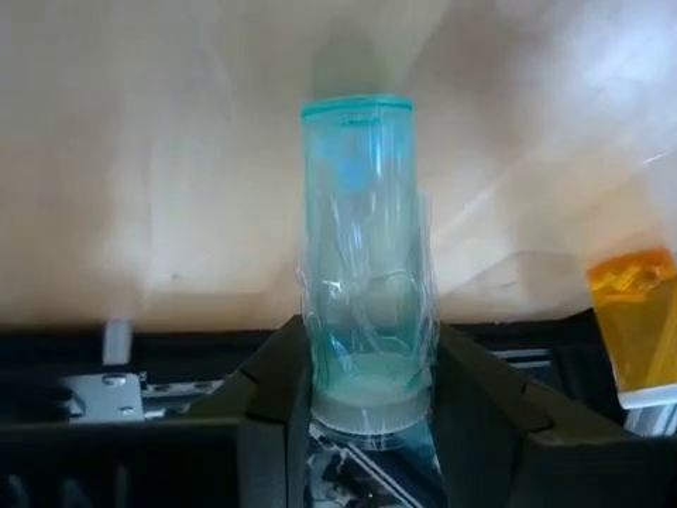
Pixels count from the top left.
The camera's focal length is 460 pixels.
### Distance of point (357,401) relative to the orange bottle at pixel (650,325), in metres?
0.183 m

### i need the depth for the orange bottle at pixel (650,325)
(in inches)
8.0 in

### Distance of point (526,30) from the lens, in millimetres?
84 mm

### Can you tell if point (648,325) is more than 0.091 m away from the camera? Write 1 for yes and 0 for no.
1

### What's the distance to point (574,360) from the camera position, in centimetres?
31.5 cm

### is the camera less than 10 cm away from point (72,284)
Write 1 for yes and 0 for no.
0

